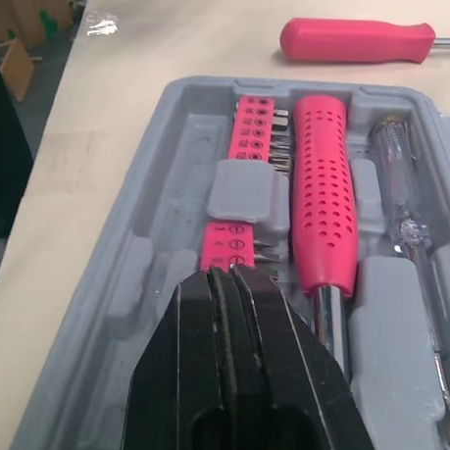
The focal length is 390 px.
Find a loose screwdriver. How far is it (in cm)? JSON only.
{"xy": [355, 40], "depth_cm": 23.0}
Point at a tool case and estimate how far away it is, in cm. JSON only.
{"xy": [165, 186], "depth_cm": 16.8}
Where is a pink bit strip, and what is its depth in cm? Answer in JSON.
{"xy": [228, 241], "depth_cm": 12.7}
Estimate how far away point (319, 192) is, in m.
0.139
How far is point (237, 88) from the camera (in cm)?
18.6
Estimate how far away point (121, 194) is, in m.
0.148
